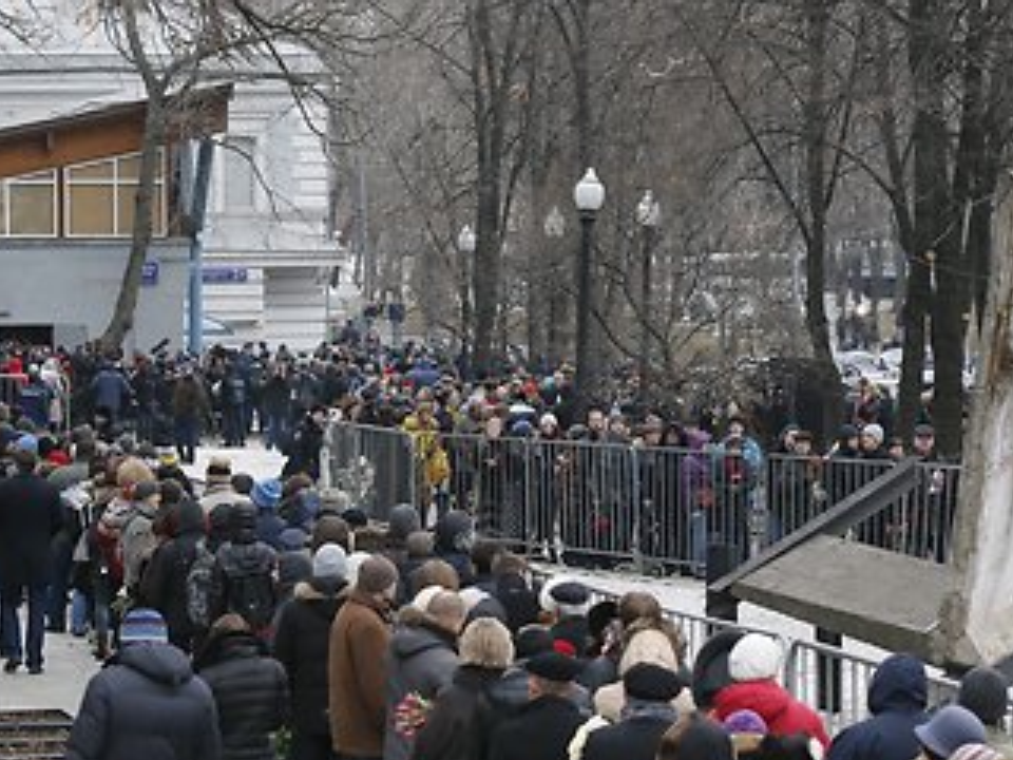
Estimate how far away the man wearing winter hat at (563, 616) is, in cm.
1612.5
